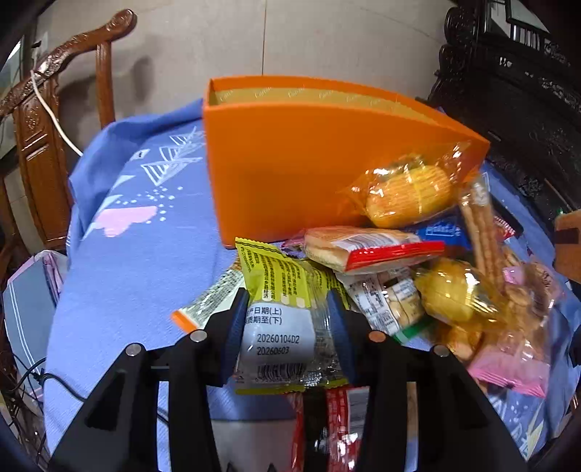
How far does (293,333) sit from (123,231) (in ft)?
0.686

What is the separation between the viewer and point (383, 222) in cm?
16.0

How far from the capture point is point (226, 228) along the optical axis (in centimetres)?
16.8

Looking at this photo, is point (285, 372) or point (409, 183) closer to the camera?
point (285, 372)

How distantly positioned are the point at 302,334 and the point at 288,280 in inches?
1.23

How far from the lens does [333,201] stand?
17.8 cm

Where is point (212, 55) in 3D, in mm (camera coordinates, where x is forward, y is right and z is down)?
(356, -170, -416)

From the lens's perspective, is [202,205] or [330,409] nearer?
[330,409]

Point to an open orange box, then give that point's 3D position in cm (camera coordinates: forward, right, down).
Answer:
(290,167), at (14.3, 0.2, -4.8)

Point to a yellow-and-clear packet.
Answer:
[279, 323]

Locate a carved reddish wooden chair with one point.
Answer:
(47,119)

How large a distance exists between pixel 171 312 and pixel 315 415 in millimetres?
119

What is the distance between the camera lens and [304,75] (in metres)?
0.434

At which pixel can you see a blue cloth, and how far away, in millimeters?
[138,261], 170 millimeters

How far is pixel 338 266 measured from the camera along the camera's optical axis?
0.119 meters

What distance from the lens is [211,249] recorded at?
0.612ft

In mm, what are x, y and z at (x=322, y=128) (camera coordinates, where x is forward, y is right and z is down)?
(127, 22, -69)

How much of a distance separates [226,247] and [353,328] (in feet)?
0.430

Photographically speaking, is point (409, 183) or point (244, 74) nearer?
point (409, 183)

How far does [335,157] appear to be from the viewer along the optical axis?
0.146m

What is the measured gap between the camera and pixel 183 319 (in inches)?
5.20
